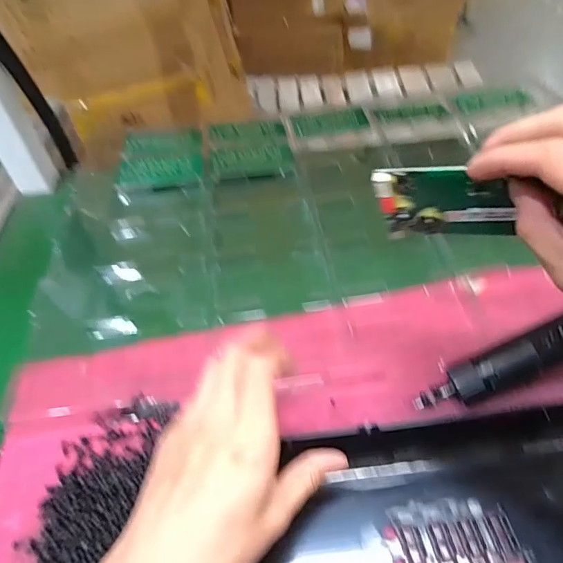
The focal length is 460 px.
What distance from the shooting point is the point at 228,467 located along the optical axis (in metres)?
0.236

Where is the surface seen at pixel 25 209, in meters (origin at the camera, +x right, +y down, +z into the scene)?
(-0.309, -0.087, 0.550)

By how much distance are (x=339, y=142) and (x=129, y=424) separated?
439 millimetres

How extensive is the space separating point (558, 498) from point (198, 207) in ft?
1.401

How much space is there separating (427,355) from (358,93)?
176.7cm

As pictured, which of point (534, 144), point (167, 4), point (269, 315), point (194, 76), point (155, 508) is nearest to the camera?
point (534, 144)

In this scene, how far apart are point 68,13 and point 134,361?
752mm

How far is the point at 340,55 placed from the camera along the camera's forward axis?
214.5cm

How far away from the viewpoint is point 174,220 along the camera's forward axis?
20.32 inches

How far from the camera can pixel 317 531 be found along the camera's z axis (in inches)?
12.02

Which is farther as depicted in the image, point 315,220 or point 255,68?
point 255,68

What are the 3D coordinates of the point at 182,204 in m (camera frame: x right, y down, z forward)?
(-0.117, -0.091, 0.534)

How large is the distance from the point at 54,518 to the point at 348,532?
0.655 feet

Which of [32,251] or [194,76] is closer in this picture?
[32,251]

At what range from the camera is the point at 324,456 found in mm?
279

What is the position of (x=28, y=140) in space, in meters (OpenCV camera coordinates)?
(-0.296, -0.165, 0.531)

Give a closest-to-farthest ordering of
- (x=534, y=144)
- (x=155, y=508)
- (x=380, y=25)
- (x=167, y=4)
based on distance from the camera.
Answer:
(x=534, y=144), (x=155, y=508), (x=167, y=4), (x=380, y=25)

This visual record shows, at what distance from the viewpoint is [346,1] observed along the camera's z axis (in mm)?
2020

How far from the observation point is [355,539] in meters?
0.299

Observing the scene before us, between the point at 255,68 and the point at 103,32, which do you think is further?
the point at 255,68

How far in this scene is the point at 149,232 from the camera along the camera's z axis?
50.4 cm

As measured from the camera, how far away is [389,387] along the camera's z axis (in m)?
0.368

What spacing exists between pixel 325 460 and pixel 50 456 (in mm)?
211
